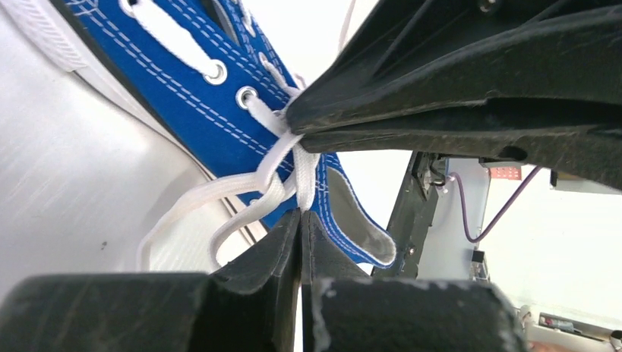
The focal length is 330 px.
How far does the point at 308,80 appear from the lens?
0.835 ft

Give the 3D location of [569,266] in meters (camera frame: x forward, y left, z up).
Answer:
(2.064, -1.656, -0.582)

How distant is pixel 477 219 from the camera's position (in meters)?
0.874

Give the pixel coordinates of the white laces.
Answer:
[280,164]

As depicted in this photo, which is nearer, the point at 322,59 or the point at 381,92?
the point at 381,92

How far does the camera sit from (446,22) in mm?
107

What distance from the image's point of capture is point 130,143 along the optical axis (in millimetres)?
151

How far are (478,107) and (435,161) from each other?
413 millimetres

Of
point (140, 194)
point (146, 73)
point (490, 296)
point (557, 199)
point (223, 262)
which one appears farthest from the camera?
point (557, 199)

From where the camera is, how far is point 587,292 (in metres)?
1.962

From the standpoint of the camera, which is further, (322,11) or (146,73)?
(322,11)

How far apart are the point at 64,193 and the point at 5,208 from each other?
18mm

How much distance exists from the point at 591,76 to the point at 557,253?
2637 mm

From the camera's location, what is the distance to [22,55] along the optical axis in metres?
0.119

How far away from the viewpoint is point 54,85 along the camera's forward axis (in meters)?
0.127

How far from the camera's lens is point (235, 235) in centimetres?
20.4

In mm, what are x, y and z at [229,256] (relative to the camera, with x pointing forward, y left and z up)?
(201, 50, -49)

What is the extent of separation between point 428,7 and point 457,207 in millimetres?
643
